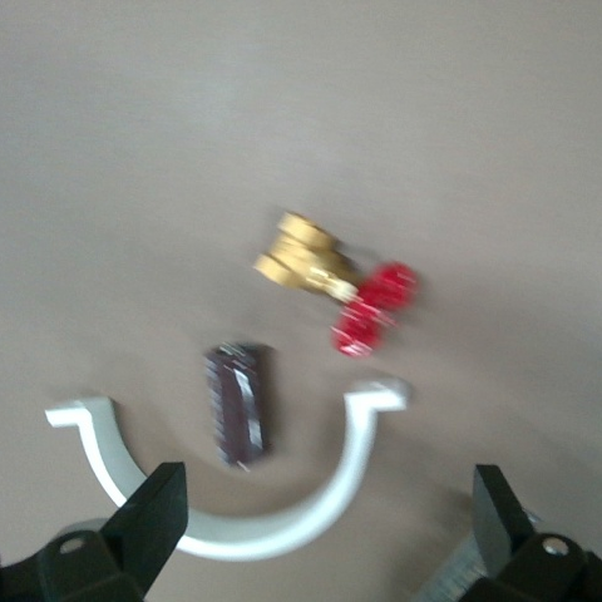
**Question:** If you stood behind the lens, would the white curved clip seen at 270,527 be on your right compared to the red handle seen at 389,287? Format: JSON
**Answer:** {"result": "no"}

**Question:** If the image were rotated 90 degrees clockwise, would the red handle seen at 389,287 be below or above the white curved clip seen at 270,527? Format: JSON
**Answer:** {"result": "below"}

